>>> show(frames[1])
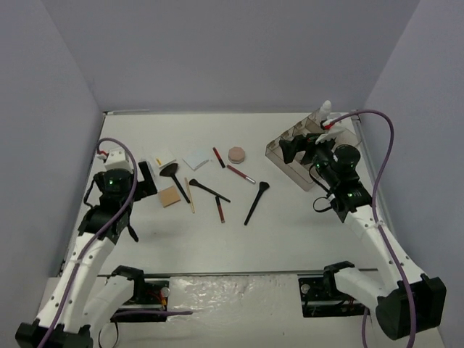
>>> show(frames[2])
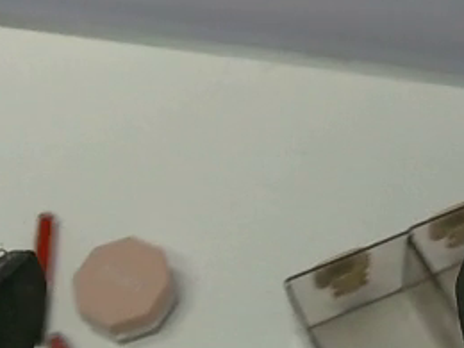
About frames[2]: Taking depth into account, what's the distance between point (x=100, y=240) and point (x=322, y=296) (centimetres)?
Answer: 17.8 cm
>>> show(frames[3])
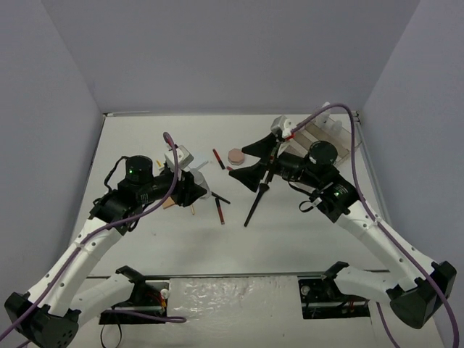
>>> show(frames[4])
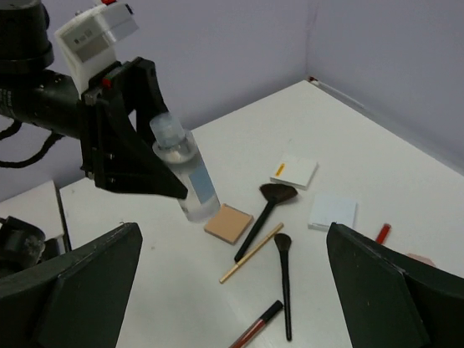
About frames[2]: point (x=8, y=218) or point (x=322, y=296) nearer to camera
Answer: point (x=322, y=296)
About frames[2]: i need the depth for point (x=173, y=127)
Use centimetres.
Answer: 57.8 cm
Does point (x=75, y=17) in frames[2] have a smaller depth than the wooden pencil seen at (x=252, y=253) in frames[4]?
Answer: no
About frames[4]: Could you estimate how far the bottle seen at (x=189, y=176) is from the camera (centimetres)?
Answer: 31.9 cm
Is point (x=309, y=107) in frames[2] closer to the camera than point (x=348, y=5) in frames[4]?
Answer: yes
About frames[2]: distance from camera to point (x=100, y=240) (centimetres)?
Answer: 52.0 cm
